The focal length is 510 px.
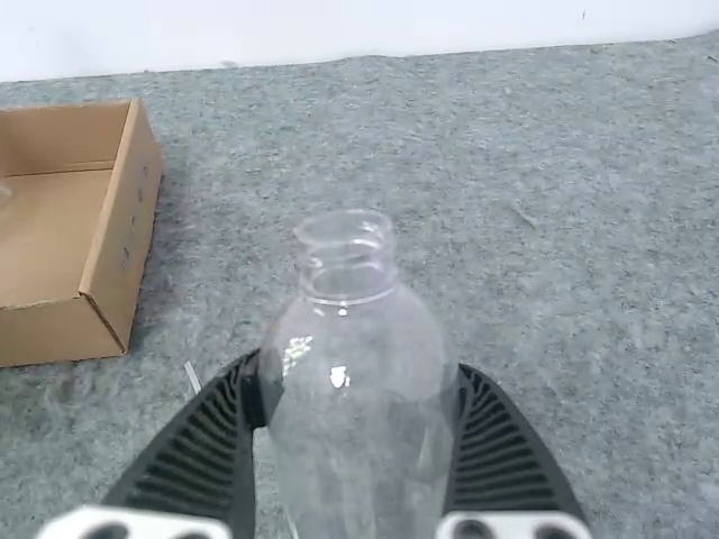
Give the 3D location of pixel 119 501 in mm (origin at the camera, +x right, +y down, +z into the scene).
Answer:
(-39, 36, 78)

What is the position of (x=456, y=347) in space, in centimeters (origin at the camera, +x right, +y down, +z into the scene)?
(4.7, 4.2, 27.3)

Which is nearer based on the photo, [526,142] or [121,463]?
[121,463]

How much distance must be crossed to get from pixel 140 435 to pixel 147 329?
61mm

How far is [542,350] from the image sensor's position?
27.3cm

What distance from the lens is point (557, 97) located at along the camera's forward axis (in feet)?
1.472

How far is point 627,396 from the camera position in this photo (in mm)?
257

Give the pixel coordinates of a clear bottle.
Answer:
[349,338]

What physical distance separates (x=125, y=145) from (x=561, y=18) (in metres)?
0.420

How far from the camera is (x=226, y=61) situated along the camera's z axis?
0.467 meters

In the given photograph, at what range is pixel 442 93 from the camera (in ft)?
1.473

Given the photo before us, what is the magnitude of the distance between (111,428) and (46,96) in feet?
1.114

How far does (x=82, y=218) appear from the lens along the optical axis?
33.4 cm

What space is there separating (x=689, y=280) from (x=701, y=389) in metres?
0.078

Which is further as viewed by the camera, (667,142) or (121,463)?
(667,142)

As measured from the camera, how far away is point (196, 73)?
1.538 ft

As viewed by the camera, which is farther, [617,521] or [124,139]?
[124,139]

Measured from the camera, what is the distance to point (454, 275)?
308 mm
